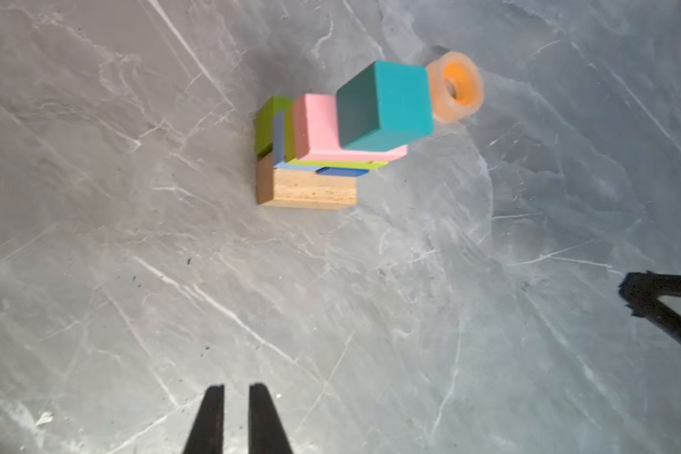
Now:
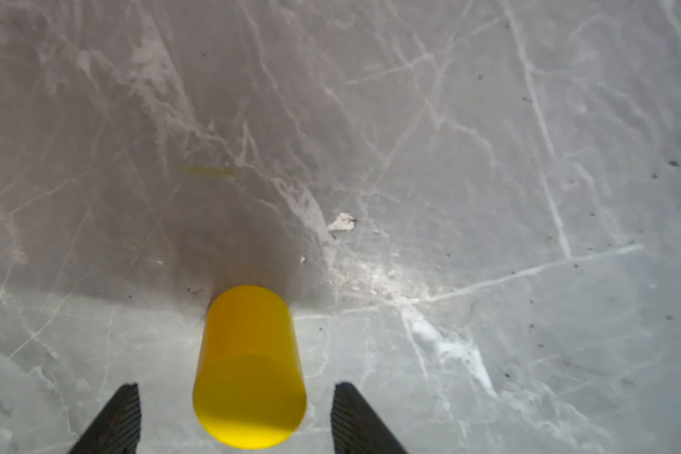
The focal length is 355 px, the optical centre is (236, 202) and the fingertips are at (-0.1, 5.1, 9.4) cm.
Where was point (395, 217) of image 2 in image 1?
[77, 407]
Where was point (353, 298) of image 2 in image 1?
out of view
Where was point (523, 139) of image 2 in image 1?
[135, 350]
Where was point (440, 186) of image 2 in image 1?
[98, 384]
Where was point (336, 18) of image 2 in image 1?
[27, 312]
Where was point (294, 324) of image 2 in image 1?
out of view
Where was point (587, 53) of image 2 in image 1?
[151, 309]
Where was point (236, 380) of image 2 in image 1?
out of view
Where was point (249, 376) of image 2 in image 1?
out of view
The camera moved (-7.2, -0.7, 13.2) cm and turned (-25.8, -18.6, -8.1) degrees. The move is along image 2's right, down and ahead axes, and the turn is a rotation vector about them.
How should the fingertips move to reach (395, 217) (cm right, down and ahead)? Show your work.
Match in image 1: (77, 407)
Lens distortion: small
With the camera's turn undone = (77, 407) rotated by (25.8, 18.6, 8.1) degrees = (202, 208)
Disparity in x = 202 - 395 = -193 px
Pixels from centre = 202 - 236 = -34 px
Depth = (focal length * move right - pixels from centre * move ahead) / disparity = (355 * (-7.2) - (-34) * 13.2) / (-193) = (-2556 - (-448.8)) / (-193) = -2107.2 / (-193) = 10.9 cm
Right of the camera = (x - centre x) * depth / focal length = (395 - 236) * 10.9 / 355 = 4.9 cm
Down from the camera = (y - centre y) * depth / focal length = (217 - 202) * 10.9 / 355 = 0.5 cm
Offset = (right, down, depth) - fingertips = (4.9, 0.5, 10.9) - (-0.1, 5.1, 9.4) = (5.0, -4.6, 1.5) cm
Between the fingers? no
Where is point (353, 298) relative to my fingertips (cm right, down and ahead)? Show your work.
Match in image 1: out of view, so can't triangulate
Depth by eye ~ 11.7 cm
Right of the camera ~ 3.8 cm
Down from the camera ~ 3.0 cm
Offset = (right, down, depth) - fingertips = (3.8, 3.0, 11.7) - (-0.1, 5.1, 9.4) = (3.9, -2.1, 2.3) cm
Between the fingers? no
